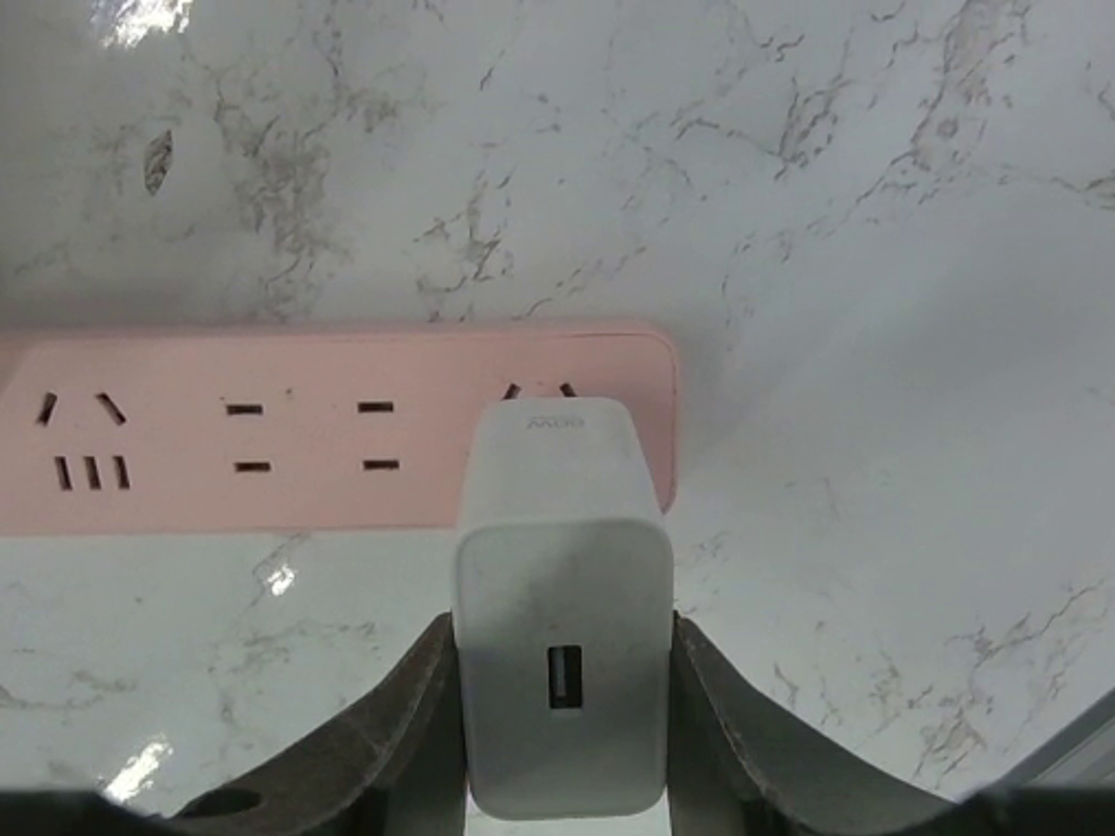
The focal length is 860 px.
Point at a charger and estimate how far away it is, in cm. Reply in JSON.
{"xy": [562, 560], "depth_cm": 12.3}
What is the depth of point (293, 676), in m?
0.236
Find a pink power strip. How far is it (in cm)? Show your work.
Location: (200, 428)
Opposite edges: (278, 330), (281, 530)
Size in the image = √((281 - 278)² + (530 - 330)²) = 200 px
Actual size ≈ 4.4 cm
Distance from the camera = focal length · actual size / size in the image = 860 · 4.4 / 200 = 18.9 cm
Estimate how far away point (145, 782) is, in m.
0.247
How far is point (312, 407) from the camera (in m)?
0.182
